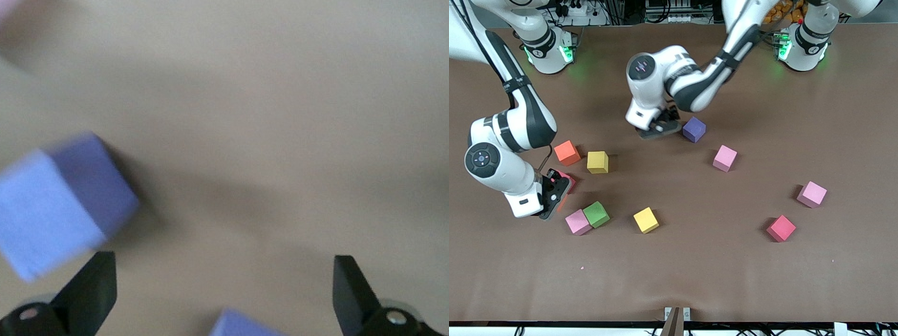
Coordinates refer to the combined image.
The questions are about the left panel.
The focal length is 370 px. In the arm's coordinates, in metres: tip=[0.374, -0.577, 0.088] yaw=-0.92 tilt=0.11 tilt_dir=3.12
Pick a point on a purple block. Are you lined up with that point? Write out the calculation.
Purple block: pixel (49, 206)
Where the gripper would land: (243, 199)
Error right in the picture ≈ -0.105 m
Error up in the picture ≈ 0.015 m
Picture right, in the arm's axes = (cos(yaw), sin(yaw)) = (cos(-0.92), sin(-0.92)) = (0.606, -0.796)
Picture up, in the arm's axes = (-sin(yaw), cos(yaw)) = (0.796, 0.606)
Move = error right × picture right + error up × picture up = -0.105 × (0.606, -0.796) + 0.015 × (0.796, 0.606) = (-0.052, 0.093) m
New position = tip + move = (0.374, -0.577) + (-0.052, 0.093) = (0.322, -0.484) m
Distance to move = √((-0.052)² + 0.093²) = 0.107 m
Lined up (within 0.02 m)? 0.107 ≥ 0.02, so no
